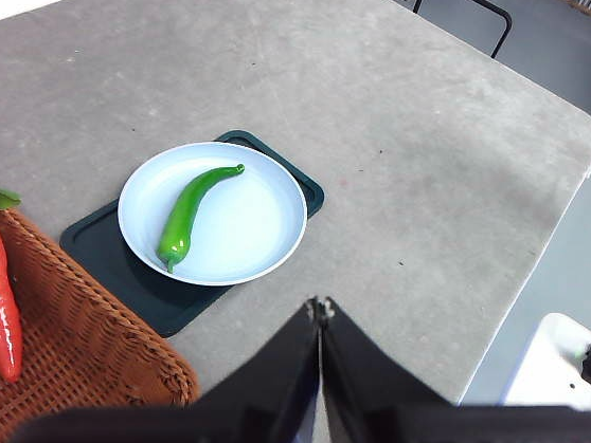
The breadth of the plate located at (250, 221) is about 204 millimeters.
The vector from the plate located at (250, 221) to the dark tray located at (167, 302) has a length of 133 millimeters.
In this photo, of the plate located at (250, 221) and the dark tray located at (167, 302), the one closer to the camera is the dark tray.
